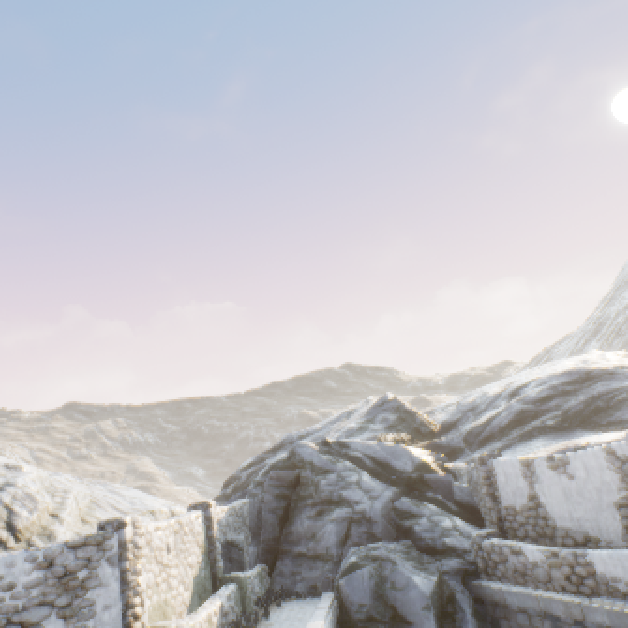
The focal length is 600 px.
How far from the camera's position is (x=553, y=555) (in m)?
15.4

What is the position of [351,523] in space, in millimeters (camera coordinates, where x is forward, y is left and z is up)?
(19875, -1064, -6544)

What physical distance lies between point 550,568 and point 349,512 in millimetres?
6336

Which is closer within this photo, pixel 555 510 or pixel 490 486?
pixel 555 510

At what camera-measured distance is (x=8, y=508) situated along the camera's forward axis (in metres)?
19.2

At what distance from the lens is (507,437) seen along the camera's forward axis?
27.6 metres

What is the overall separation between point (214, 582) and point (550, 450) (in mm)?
12707

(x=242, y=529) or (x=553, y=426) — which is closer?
(x=242, y=529)

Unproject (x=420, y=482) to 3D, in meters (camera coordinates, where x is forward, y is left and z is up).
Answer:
(21.55, -3.52, -5.68)

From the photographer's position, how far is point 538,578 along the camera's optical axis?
1593 centimetres

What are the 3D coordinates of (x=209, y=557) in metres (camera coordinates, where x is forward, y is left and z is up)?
(18.25, 3.17, -7.07)

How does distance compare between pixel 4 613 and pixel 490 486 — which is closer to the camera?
pixel 4 613

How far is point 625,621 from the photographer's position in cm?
1308

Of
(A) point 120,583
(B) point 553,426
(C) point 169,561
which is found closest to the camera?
(A) point 120,583

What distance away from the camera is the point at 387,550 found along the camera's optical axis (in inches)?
735

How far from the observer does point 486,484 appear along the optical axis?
62.0 ft

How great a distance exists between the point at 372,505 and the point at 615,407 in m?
13.7

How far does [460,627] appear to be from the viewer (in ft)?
56.5

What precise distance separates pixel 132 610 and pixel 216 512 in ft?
21.8

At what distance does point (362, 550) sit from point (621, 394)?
15.6 m

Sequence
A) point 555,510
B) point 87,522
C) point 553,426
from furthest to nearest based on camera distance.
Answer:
point 553,426 > point 87,522 > point 555,510

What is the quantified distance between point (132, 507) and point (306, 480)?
856cm

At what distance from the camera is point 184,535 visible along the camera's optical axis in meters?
16.6
